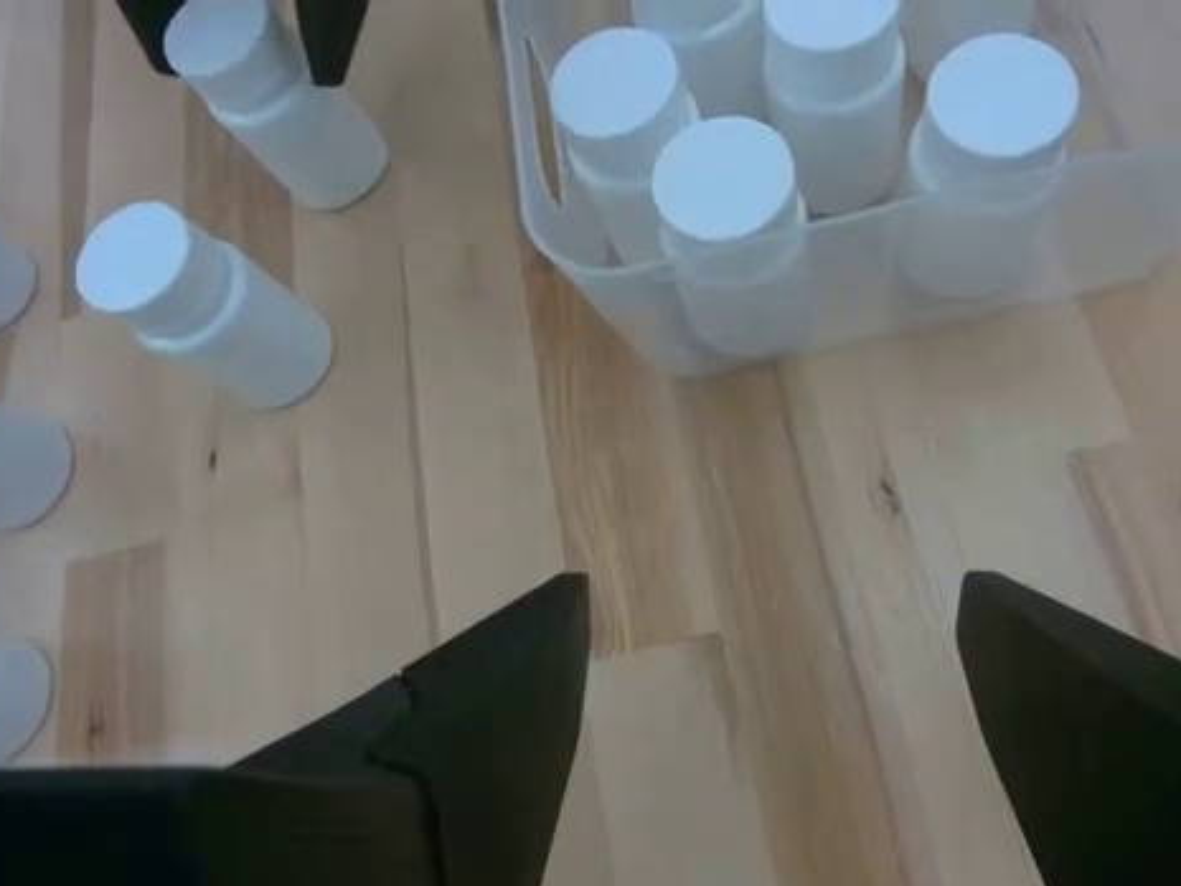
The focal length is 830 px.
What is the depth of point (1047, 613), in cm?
9.0
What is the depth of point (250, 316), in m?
0.254
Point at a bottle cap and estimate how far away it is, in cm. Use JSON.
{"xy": [620, 100], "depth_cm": 21.6}
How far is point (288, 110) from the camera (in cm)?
26.9
